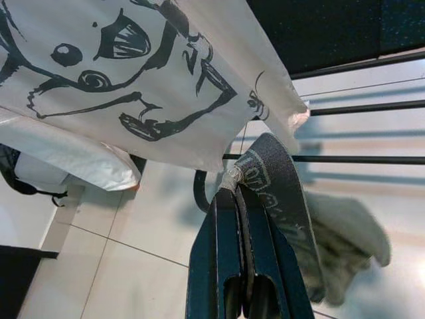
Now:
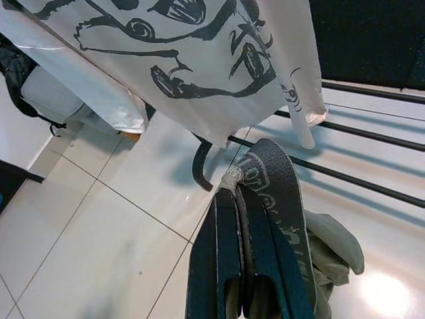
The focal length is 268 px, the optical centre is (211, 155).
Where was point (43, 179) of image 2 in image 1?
[57, 253]
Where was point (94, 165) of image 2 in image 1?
[103, 225]
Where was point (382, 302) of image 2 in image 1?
out of view
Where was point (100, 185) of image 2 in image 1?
[112, 243]
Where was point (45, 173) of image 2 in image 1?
[58, 247]
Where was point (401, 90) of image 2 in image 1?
[377, 58]
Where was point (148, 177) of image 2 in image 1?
[157, 221]
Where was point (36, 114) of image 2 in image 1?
[35, 190]
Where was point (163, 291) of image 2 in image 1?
out of view
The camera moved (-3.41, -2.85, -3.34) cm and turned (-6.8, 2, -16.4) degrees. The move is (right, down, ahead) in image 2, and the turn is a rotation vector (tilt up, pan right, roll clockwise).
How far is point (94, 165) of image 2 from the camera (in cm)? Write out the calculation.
Match in image 1: (103, 225)
Lens distortion: small
Corrected for the turn = (103, 225) rotated by (6.8, -2, 16.4) degrees = (83, 159)
Disparity in x = 83 - 94 = -11 px
Pixels from centre = 83 - 211 = -128 px
Depth = (focal length * move right - pixels from centre * move ahead) / disparity = (268 * (-3.41) - (-128) * (-3.34)) / (-11) = (-913.88 - 427.52) / (-11) = -1341.4 / (-11) = 121.9 cm
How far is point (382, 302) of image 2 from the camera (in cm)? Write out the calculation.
Match in image 1: out of view, so can't triangulate
Estimated depth ~ 55.5 cm
